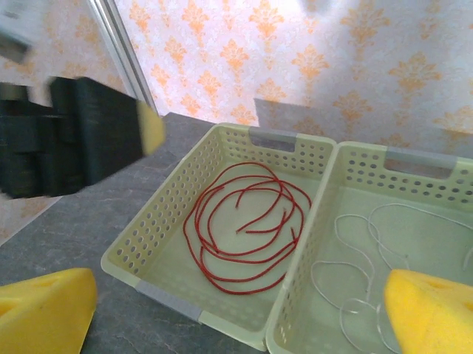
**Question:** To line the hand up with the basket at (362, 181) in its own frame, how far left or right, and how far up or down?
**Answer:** 18.3 cm to the right and 12.5 cm down

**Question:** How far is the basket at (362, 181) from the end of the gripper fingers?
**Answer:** 38.5 cm

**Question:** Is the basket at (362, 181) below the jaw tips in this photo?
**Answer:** no

